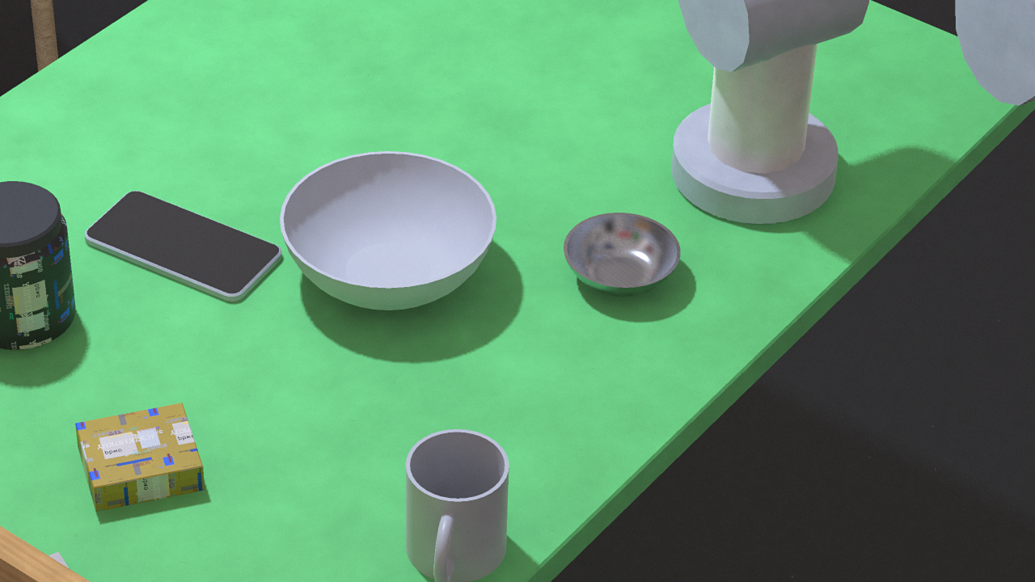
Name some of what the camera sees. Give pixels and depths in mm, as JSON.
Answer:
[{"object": "bowl", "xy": [388, 228], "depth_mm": 2291}]

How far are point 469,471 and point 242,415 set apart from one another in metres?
0.210

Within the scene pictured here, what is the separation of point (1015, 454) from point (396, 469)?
4.825 ft

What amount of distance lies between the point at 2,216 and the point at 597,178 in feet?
1.734

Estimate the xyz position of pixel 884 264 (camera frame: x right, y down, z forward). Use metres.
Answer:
(0.490, -0.035, 3.642)

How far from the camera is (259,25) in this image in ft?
8.272

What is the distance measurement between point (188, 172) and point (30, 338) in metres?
0.258

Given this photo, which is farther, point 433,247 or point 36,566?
point 433,247

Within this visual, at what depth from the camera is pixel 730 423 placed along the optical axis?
11.153ft

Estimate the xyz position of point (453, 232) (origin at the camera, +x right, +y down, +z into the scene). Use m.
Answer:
(-0.054, -0.049, 2.273)

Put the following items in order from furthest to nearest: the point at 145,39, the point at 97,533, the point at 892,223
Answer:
the point at 145,39, the point at 892,223, the point at 97,533

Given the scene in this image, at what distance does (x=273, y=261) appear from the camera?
225.5 centimetres

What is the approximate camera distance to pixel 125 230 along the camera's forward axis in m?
2.278

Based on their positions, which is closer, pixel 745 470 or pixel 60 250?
pixel 60 250

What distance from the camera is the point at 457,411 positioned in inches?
84.04

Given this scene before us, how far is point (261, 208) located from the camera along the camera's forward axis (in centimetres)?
231.9

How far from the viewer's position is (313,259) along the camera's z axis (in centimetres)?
224.3

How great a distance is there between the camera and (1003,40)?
2.037 meters
